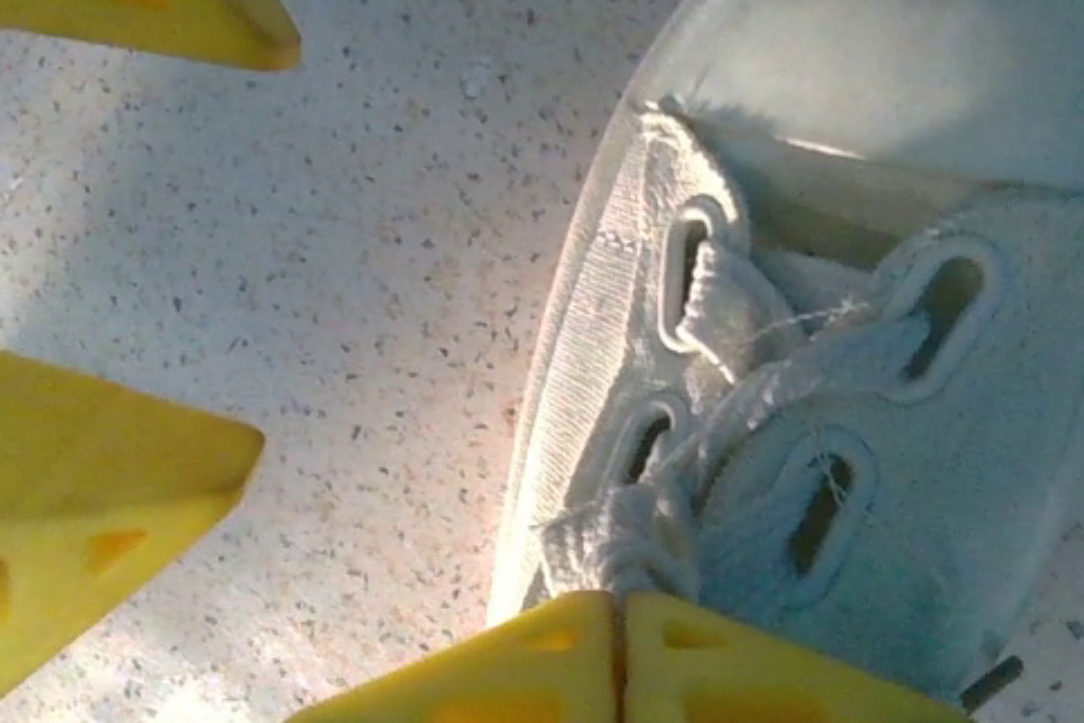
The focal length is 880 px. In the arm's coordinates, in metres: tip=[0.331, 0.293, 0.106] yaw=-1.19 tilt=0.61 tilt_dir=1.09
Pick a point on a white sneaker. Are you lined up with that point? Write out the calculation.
White sneaker: pixel (856, 304)
Going straight down, the gripper lands at: (683, 584)
Error right in the image ≈ 0.020 m
Error up in the image ≈ 0.035 m
Image right, in the arm's axes = (cos(yaw), sin(yaw)) = (cos(-1.19), sin(-1.19)) = (0.372, -0.928)
Image up, in the arm's axes = (-sin(yaw), cos(yaw)) = (0.928, 0.372)
Move = error right × image right + error up × image up = 0.020 × (0.372, -0.928) + 0.035 × (0.928, 0.372) = (0.040, -0.006) m
Goal = tip + move = (0.331, 0.293) + (0.040, -0.006) = (0.371, 0.287) m
Length of the move = √(0.040² + (-0.006)²) = 0.040 m
Lined up (within 0.02 m)? 0.040 ≥ 0.02, so no
